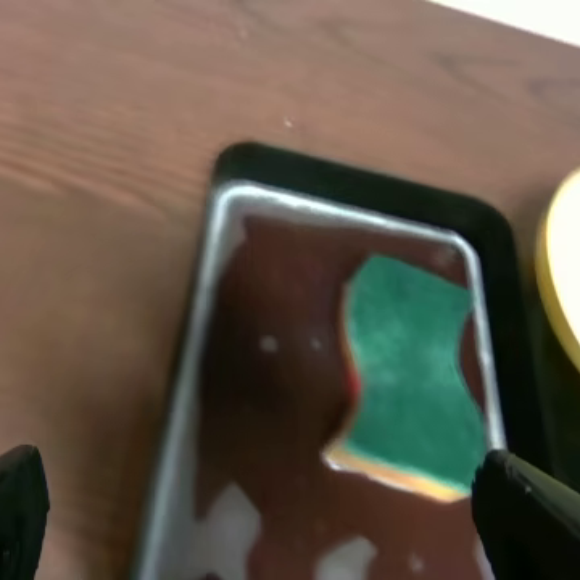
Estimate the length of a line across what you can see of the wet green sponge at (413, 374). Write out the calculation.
Physical size ≈ 12.3 cm
Edges: (401, 489), (425, 271)
Apparent size = √((425 − 401)² + (489 − 271)²) = 219 px
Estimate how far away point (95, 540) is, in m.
0.222
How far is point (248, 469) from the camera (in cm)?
24.4
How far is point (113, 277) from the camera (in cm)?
28.9
